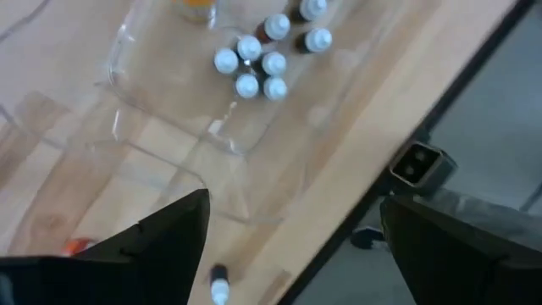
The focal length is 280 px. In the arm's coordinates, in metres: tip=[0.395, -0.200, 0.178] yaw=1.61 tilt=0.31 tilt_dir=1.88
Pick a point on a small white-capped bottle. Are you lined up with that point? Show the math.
Small white-capped bottle: at (275, 88)
Where the gripper would land: (233, 133)
Gap right in the image ~ 0.029 m
Gap up in the image ~ 0.041 m
Image right, in the arm's axes = (cos(yaw), sin(yaw)) = (cos(1.61), sin(1.61)) = (-0.039, 0.999)
Image up, in the arm's axes = (-sin(yaw), cos(yaw)) = (-0.999, -0.039)
Move = gap right * image right + gap up * image up = 0.029 * (-0.039, 0.999) + 0.041 * (-0.999, -0.039) = (-0.042, 0.027) m
New position = tip + move = (0.395, -0.200) + (-0.042, 0.027) = (0.353, -0.173) m
Length of the move = sqrt((-0.042)**2 + 0.027**2) = 0.050 m
Lined up (within 0.02 m)? 0.050 >= 0.02, so no
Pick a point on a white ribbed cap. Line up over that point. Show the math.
White ribbed cap: at (277, 21)
Where the gripper would land: (233, 133)
Gap right in the image ~ 0.026 m
Gap up in the image ~ 0.088 m
Image right, in the arm's axes = (cos(yaw), sin(yaw)) = (cos(1.61), sin(1.61)) = (-0.039, 0.999)
Image up, in the arm's axes = (-sin(yaw), cos(yaw)) = (-0.999, -0.039)
Move = gap right * image right + gap up * image up = 0.026 * (-0.039, 0.999) + 0.088 * (-0.999, -0.039) = (-0.089, 0.023) m
New position = tip + move = (0.395, -0.200) + (-0.089, 0.023) = (0.306, -0.177) m
Length of the move = sqrt((-0.089)**2 + 0.023**2) = 0.092 m
Lined up before the move (within 0.02 m)? 0.092 >= 0.02, so no
